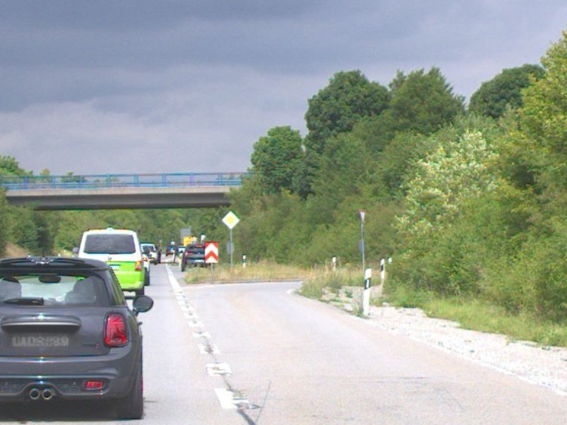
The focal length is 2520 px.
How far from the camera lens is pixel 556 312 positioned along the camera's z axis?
52292 mm

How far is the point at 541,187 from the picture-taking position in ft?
212

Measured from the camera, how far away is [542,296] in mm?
53727

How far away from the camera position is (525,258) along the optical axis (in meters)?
60.2
